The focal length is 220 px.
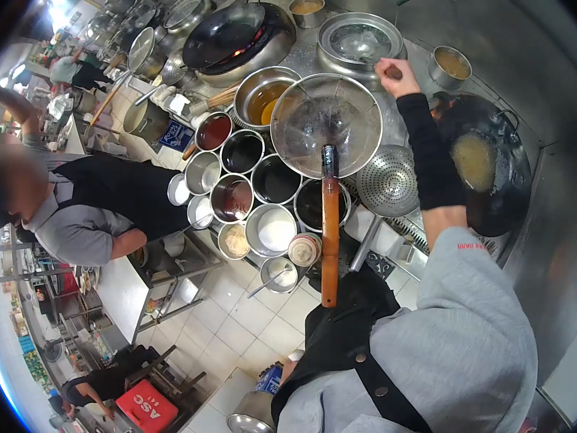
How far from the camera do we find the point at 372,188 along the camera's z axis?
70.7cm

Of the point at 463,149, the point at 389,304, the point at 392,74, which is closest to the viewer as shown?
the point at 392,74

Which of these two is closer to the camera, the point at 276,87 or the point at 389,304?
the point at 389,304

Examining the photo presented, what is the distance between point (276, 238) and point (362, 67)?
705 millimetres

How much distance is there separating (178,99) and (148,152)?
60.52 inches

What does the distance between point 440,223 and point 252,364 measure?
1.97m

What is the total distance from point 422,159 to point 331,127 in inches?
12.19

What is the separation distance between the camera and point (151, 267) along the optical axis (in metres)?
1.31

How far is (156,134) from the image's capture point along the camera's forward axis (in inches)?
58.47

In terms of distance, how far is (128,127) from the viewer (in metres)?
1.35

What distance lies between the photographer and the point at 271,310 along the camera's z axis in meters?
1.59

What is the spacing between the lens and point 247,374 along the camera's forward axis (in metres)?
1.62

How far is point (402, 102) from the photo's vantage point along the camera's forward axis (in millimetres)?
372

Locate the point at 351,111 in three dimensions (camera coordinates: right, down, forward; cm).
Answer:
(17.2, -29.5, 55.2)

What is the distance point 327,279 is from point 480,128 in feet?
2.47

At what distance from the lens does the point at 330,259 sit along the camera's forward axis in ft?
1.80

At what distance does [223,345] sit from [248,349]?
26.8 centimetres

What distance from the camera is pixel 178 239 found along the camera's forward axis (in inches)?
60.97

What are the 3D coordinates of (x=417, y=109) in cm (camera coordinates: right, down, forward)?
(25.3, -21.8, 35.1)

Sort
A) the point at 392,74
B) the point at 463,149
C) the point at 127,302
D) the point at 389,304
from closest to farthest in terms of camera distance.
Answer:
the point at 392,74 → the point at 389,304 → the point at 463,149 → the point at 127,302

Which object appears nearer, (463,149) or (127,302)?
(463,149)

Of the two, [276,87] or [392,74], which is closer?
[392,74]

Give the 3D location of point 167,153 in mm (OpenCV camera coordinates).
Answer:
(-1244, -642, 1962)
